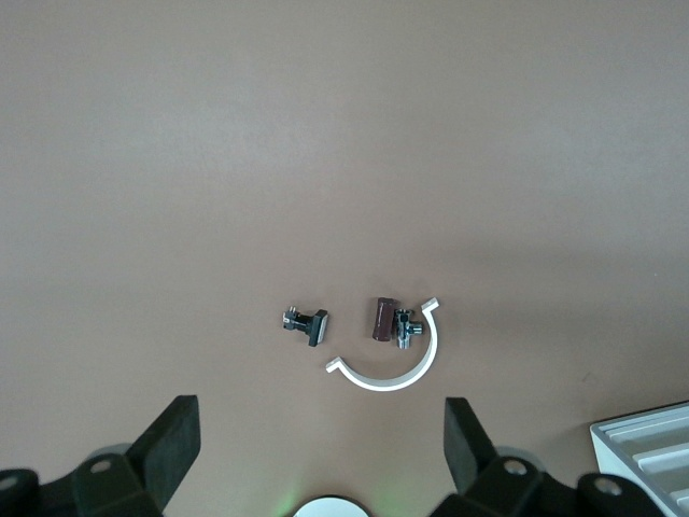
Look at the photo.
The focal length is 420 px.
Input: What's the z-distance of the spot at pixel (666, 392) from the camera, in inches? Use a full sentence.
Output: Relative to the camera, the spot at pixel (666, 392) sits at a depth of 25.5 in.
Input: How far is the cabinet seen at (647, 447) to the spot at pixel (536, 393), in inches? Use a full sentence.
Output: The actual distance between the cabinet seen at (647, 447) and the spot at pixel (536, 393) is close to 6.7 in.
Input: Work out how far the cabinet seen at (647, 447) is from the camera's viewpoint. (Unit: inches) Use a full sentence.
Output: In this image, the depth of the cabinet seen at (647, 447) is roughly 24.4 in.
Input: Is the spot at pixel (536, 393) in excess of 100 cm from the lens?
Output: No.
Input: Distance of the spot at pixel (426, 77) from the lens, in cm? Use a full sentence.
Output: The distance between the lens and the spot at pixel (426, 77) is 57.7 cm.
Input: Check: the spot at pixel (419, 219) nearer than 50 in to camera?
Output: Yes.
